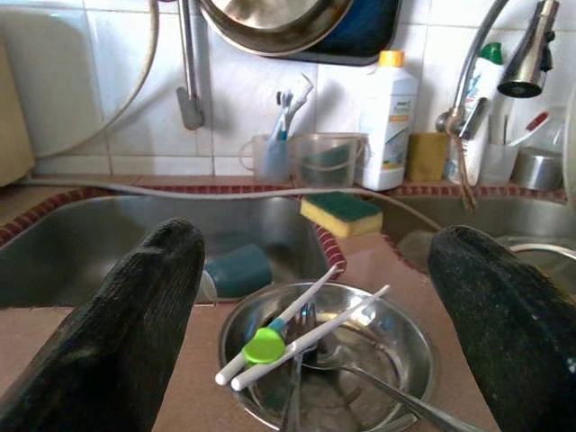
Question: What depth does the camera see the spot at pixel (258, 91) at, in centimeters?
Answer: 62.5

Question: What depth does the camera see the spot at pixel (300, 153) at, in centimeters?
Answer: 57.9

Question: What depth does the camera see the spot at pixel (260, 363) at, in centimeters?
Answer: 21.2

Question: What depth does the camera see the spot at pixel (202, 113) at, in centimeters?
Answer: 61.6

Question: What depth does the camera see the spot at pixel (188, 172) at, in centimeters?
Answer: 66.8

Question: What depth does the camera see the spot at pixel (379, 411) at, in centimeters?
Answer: 21.3

